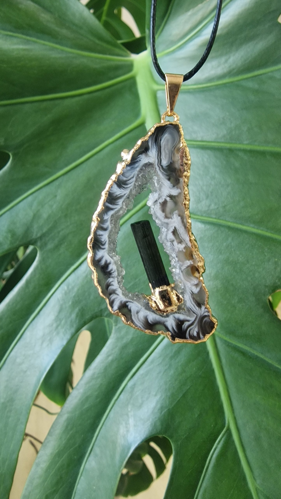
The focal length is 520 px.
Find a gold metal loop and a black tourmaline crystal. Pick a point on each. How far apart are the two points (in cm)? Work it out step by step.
Gold metal loop: pixel (172, 90), depth ≈ 13.7 cm
Black tourmaline crystal: pixel (150, 254), depth ≈ 13.8 cm
Offset in the image plane ≈ 4.3 cm
Depth offset = 13.8 - 13.7 = 0.1 cm
Total distance = sqrt(offset in the image plane^2 + depth offset^2) = sqrt(4.3^2 + 0.1^2) = 4.3 cm
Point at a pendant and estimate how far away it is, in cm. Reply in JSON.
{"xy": [175, 235], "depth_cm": 13.9}
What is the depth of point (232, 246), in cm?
15.3
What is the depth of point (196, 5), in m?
0.158
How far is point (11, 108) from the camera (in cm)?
15.5
